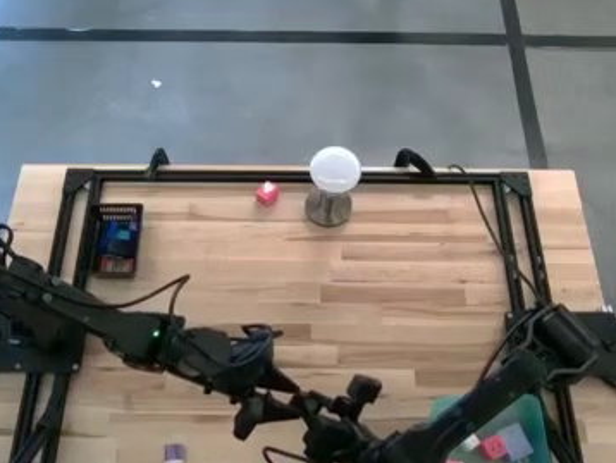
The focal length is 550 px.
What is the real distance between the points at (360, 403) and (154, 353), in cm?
30.2
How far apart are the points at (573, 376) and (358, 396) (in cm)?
27.9
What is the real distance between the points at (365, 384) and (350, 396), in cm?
2.8
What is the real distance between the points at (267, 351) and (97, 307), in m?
0.238
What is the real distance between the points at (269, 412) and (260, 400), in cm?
5.4
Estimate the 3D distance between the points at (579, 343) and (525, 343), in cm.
6.7
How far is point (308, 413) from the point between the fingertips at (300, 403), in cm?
3.3
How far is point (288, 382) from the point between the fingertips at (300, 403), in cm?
3.7
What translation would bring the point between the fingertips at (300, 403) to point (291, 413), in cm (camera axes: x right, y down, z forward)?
-1.4, 0.7, -3.4
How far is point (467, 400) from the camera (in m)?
0.656
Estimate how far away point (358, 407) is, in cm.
80.2
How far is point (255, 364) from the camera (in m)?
0.773
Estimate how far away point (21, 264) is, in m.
0.672
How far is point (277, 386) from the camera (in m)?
0.861
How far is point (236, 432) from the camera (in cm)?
74.3
